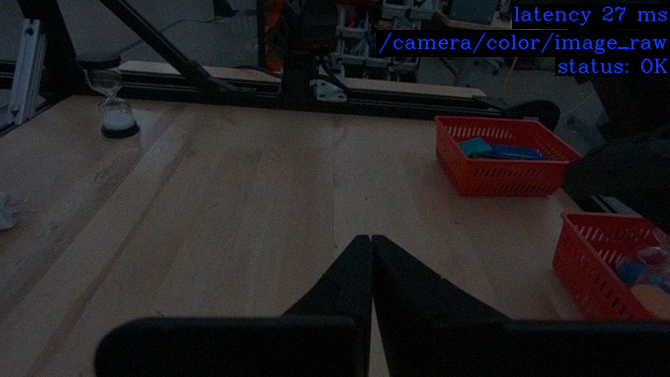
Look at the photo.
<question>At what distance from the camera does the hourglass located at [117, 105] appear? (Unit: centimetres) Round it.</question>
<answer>Roughly 44 cm from the viewpoint.</answer>
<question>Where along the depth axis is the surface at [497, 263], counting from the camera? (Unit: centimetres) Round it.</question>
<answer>Approximately 32 cm.</answer>
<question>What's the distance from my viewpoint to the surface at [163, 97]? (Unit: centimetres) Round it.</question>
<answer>55 cm from the camera.</answer>
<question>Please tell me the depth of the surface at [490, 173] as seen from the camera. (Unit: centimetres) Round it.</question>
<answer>Its depth is about 38 cm.</answer>
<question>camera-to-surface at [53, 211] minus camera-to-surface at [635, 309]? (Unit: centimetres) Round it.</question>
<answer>The surface at [53, 211] sits 10 cm further back.</answer>
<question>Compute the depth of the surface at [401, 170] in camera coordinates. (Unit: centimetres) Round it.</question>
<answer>Its depth is about 44 cm.</answer>
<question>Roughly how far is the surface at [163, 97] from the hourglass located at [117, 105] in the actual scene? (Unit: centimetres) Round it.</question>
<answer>roughly 11 cm</answer>
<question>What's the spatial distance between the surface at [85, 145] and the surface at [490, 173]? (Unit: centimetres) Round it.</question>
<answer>50 cm or so.</answer>
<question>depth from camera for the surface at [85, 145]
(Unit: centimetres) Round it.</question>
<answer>Estimated at 43 cm.</answer>
